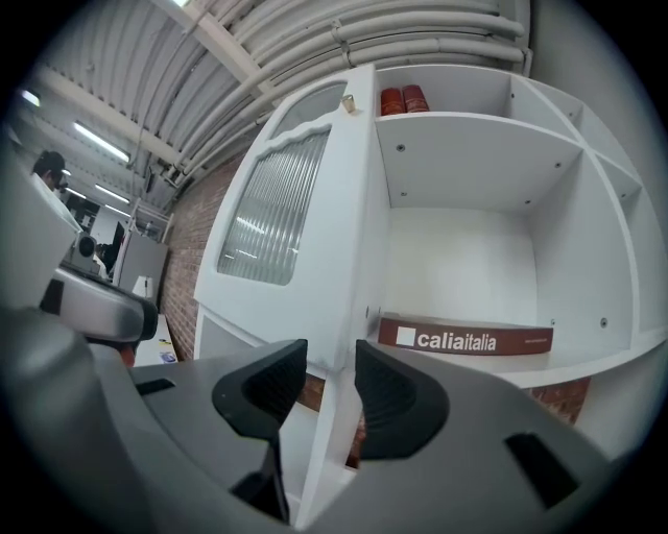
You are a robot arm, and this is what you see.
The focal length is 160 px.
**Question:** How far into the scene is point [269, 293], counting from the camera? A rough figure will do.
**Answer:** ~16 centimeters

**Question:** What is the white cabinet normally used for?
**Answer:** Storing things

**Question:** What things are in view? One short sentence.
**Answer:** A white cabinet with an open door, two red containers, a flat brown item with white lettering, ceiling pipes, lights, a brick wall and a gripper are in view.

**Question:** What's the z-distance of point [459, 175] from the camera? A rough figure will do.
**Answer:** ~23 centimeters

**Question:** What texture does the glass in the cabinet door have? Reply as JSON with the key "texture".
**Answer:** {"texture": "ribbed"}

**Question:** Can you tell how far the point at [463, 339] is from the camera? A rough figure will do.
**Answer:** ~14 centimeters

